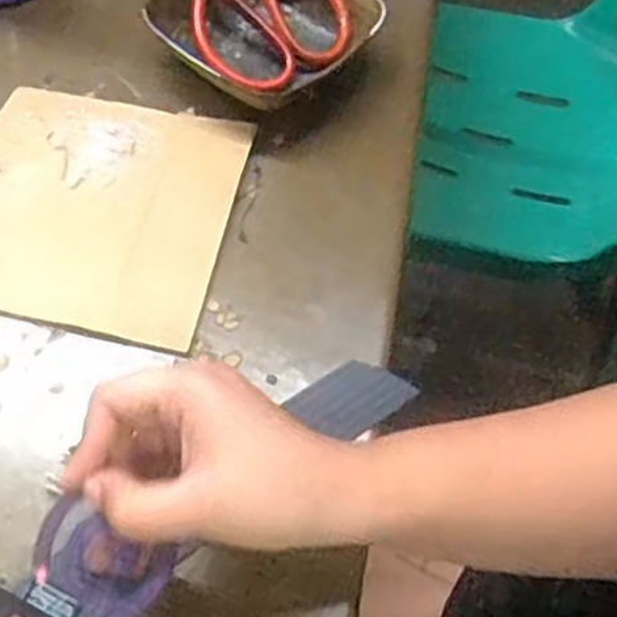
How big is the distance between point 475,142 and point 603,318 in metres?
0.485

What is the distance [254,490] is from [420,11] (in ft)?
1.395

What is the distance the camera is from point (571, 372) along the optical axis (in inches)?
52.27

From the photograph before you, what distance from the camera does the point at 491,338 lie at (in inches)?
51.68

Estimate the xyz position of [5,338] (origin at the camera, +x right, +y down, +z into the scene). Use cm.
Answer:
(-15.4, 1.5, 40.6)

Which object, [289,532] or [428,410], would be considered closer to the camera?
[289,532]

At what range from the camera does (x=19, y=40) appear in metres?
0.535

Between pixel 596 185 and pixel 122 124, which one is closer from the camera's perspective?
pixel 122 124

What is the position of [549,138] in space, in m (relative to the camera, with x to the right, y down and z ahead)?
(0.274, -0.198, 0.949)

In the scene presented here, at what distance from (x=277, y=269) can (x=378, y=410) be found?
9.3 cm

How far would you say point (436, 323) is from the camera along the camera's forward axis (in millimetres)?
1298

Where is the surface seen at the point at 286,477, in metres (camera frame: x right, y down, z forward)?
(-0.009, 0.063, 0.327)

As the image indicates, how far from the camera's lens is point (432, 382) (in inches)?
52.50

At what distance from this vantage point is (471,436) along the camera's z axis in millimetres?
353

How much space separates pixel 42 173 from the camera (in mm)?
458

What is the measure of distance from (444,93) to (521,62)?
0.107 m

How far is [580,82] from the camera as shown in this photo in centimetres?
98.3

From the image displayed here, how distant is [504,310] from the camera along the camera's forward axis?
1297 mm

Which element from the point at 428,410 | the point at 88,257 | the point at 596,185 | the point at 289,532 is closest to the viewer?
the point at 289,532

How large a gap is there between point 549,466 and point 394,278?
0.139 meters

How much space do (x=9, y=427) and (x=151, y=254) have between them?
117mm

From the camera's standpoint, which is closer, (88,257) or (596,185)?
(88,257)

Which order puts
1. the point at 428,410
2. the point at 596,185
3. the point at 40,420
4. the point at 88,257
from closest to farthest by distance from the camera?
the point at 40,420
the point at 88,257
the point at 596,185
the point at 428,410
